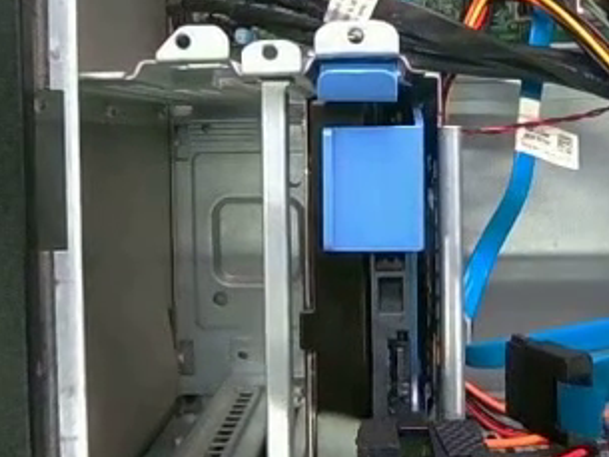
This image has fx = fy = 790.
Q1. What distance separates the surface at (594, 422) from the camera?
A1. Approx. 17.3 cm

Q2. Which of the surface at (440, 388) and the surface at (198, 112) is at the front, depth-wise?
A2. The surface at (440, 388)

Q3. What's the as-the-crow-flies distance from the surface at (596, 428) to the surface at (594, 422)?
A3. Approx. 0.2 cm

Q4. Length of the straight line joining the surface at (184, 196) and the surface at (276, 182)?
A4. Approx. 16.1 cm

